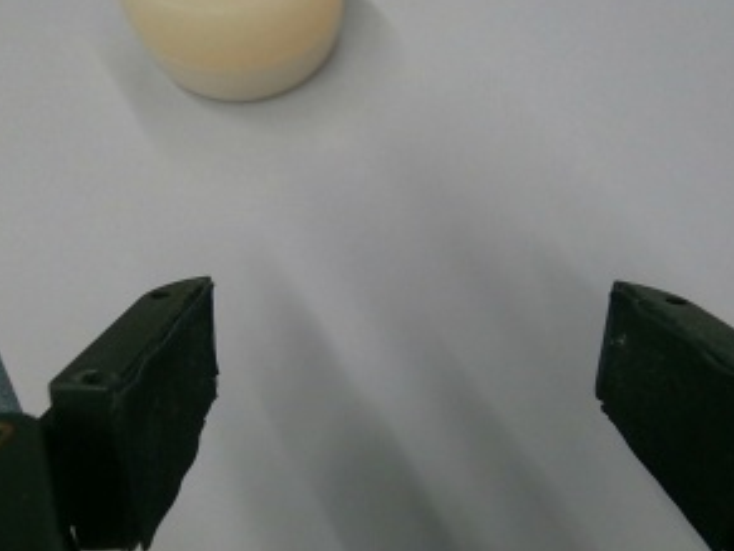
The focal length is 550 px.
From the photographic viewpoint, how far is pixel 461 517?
13.4 centimetres

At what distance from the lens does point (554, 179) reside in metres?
0.166

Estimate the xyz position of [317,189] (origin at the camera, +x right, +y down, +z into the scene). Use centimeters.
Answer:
(-1.5, -2.6, 16.3)

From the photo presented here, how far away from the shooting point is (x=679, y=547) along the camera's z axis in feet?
0.440

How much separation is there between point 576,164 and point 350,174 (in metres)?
0.069

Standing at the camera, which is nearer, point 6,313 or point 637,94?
point 6,313

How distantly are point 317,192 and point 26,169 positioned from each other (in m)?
0.091

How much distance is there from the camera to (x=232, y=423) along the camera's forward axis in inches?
5.51

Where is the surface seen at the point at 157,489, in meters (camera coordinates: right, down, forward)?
(-0.028, 0.029, 0.073)

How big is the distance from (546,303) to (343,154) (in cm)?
7.4

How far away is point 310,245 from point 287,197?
0.056 feet

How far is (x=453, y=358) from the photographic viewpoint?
0.482 feet

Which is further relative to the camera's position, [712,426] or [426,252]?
[426,252]

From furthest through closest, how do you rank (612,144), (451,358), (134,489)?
(612,144) > (451,358) > (134,489)

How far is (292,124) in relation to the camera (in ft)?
0.560

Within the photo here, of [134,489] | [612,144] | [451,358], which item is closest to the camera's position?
[134,489]

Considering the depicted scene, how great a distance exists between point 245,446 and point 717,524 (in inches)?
3.98

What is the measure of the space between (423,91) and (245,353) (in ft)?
0.324

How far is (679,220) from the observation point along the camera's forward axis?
0.162m

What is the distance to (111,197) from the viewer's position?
162mm

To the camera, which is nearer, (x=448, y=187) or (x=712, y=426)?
(x=712, y=426)

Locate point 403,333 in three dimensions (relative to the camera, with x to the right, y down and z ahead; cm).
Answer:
(1.0, 1.6, 14.9)

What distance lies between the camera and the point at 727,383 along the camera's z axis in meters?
0.072
